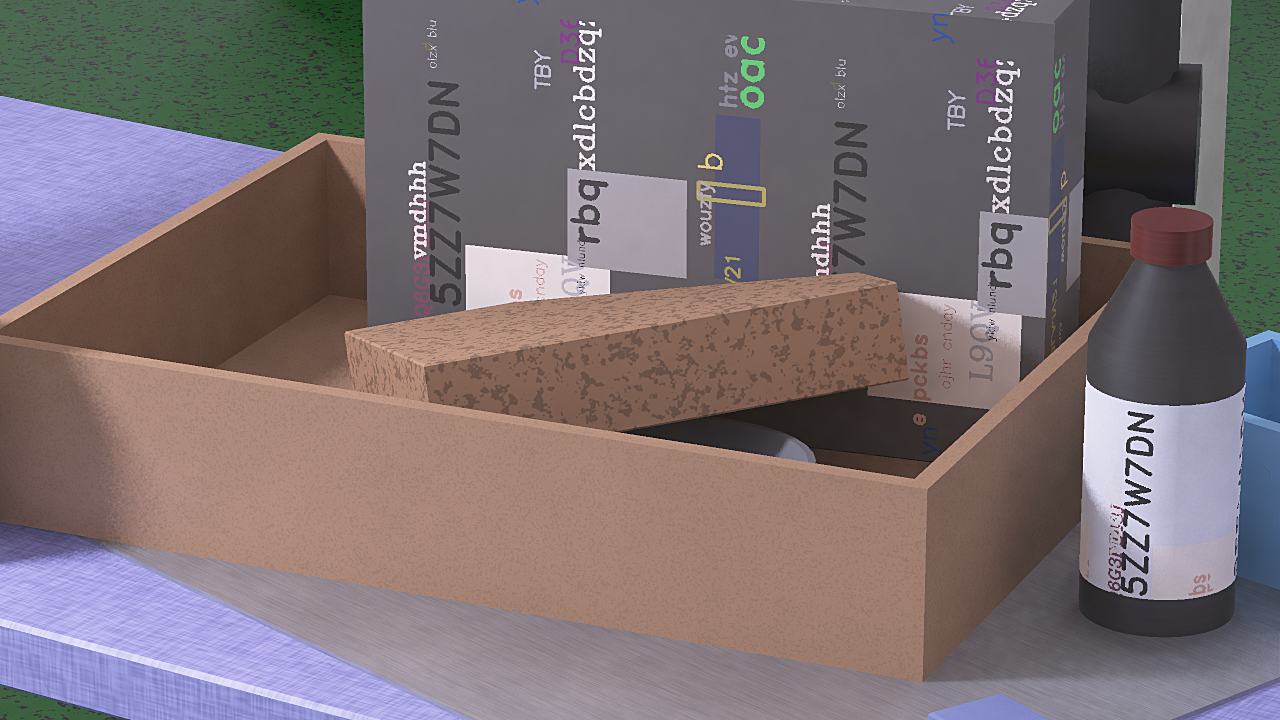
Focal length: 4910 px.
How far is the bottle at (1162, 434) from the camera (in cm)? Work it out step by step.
Real span ≈ 16.0 cm
Edge pixels: (1155, 636), (1172, 207)
Span in the image = √((1172 − 1155)² + (636 − 207)²) = 429 px
Distance = focal length × real span ÷ span in the image = 4910 × 16.0 ÷ 429 = 183.1 cm
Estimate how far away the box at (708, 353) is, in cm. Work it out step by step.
Real span ≈ 23.0 cm
Edge pixels: (352, 385), (903, 337)
Span in the image = √((903 − 352)² + (385 − 337)²) = 553 px
Distance = focal length × real span ÷ span in the image = 4910 × 23.0 ÷ 553 = 204.2 cm
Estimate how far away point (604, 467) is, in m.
1.808
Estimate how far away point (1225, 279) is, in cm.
424.6
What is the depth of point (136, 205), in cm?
231.9
